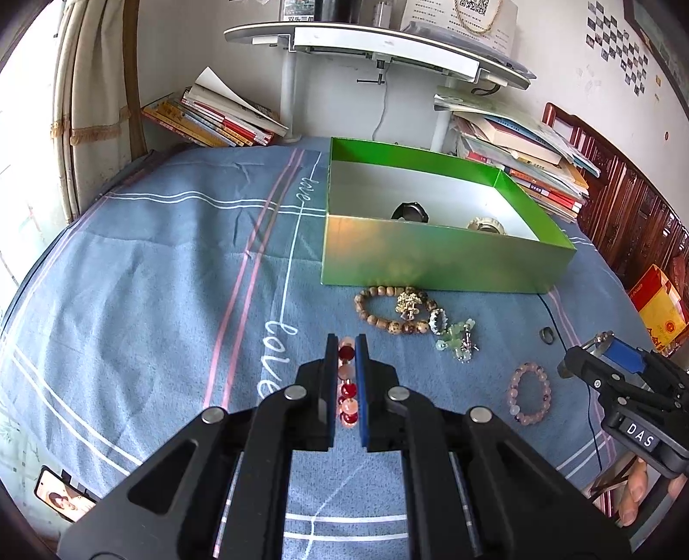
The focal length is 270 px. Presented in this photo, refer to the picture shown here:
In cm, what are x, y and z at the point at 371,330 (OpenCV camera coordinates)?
(2.1, 4.1, 21.0)

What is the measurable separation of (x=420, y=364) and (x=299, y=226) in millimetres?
197

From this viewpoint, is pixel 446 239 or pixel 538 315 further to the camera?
pixel 538 315

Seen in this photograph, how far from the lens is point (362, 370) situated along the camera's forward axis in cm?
9.5

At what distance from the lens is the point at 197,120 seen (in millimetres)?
399

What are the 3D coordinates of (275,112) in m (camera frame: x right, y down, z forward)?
(-0.159, -0.386, 0.515)

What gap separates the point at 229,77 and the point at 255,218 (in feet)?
1.546

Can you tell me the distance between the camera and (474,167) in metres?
0.349

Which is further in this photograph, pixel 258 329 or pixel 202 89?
pixel 202 89

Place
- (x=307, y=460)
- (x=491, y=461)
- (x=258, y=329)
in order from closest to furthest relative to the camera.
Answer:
(x=491, y=461), (x=307, y=460), (x=258, y=329)

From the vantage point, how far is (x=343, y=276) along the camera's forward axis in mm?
228

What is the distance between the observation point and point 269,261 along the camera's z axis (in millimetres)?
250

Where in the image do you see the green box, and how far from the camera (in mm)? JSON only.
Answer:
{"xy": [432, 262], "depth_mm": 218}

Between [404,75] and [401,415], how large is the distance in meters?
0.653

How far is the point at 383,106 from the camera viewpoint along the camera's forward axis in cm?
53.0

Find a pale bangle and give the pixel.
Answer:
(485, 226)

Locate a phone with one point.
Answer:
(62, 501)

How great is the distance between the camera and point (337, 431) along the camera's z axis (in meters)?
0.151

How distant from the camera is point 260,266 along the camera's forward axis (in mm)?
244

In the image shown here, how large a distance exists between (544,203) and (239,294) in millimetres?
568

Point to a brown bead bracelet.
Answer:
[388, 308]
